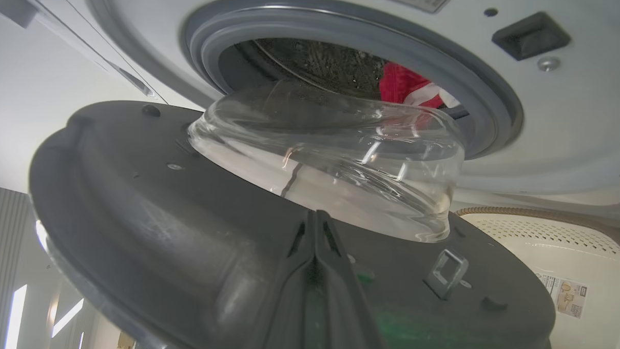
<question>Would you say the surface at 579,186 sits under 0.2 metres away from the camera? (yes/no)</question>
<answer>no</answer>
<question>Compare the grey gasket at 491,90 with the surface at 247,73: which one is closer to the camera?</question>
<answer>the grey gasket at 491,90</answer>
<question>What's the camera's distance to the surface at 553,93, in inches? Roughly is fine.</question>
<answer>5 inches</answer>
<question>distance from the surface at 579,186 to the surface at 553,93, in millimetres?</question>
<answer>199 millimetres</answer>
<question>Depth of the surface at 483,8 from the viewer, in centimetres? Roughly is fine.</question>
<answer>9 centimetres</answer>
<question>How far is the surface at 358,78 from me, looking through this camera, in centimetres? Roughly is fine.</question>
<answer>40 centimetres</answer>
